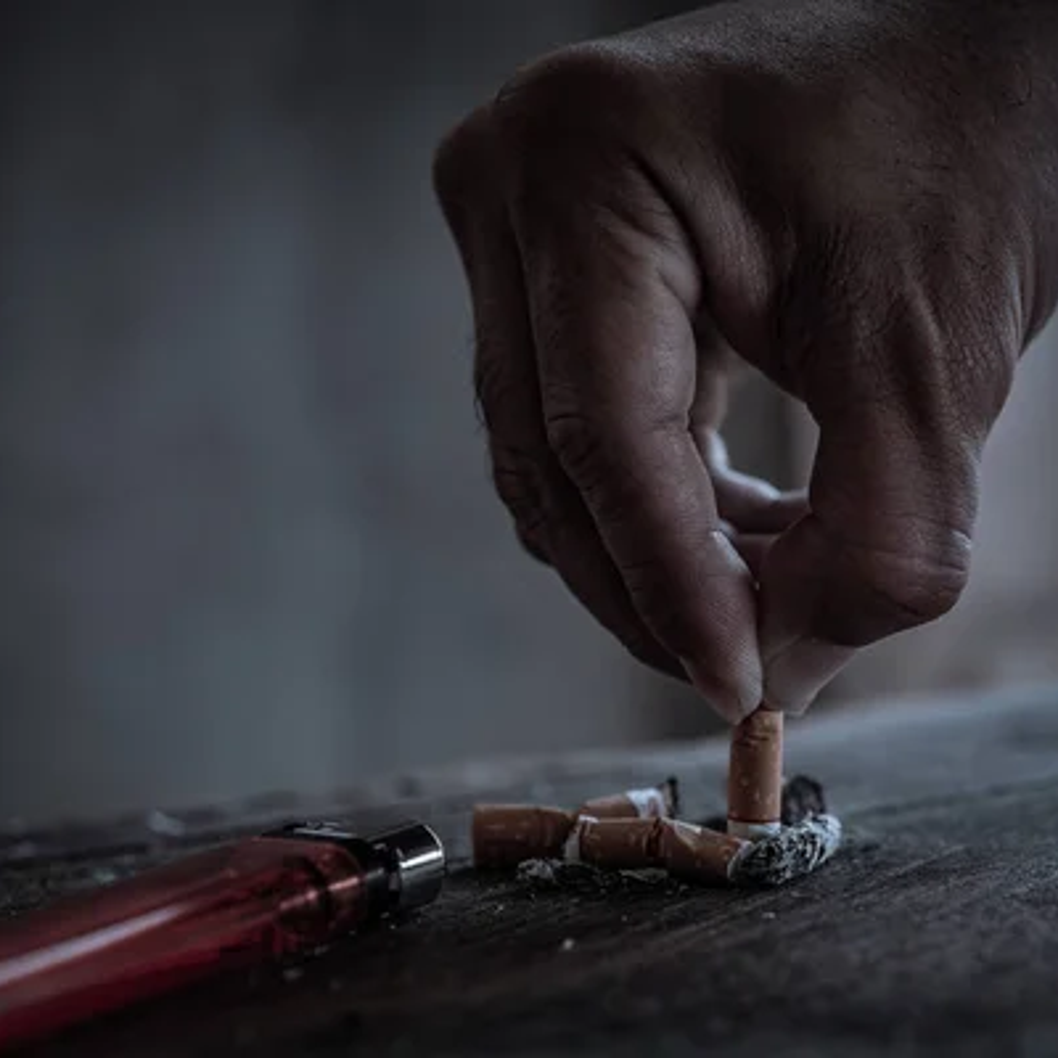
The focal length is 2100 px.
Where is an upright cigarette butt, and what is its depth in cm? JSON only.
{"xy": [755, 773], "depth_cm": 31.9}
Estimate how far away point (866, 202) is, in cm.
30.4
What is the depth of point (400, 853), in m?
0.29
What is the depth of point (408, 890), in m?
0.29
